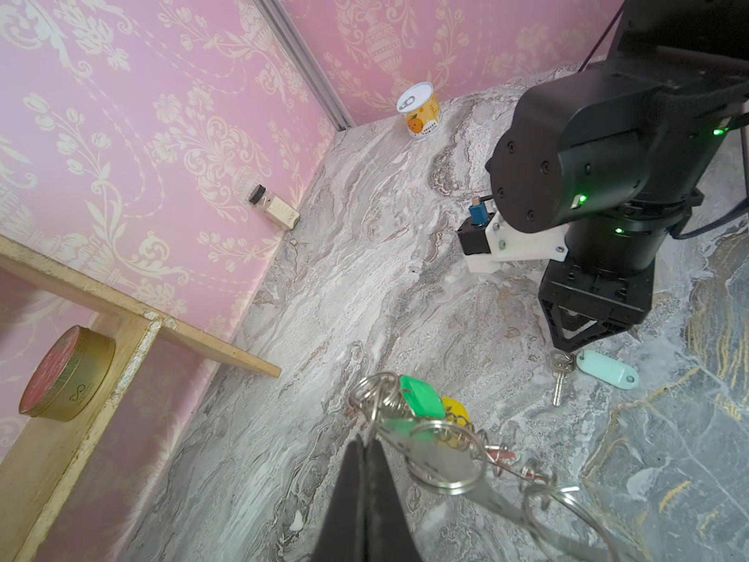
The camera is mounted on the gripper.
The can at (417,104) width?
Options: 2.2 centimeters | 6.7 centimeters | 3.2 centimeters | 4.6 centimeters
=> 6.7 centimeters
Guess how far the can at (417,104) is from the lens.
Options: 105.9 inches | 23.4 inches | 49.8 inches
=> 23.4 inches
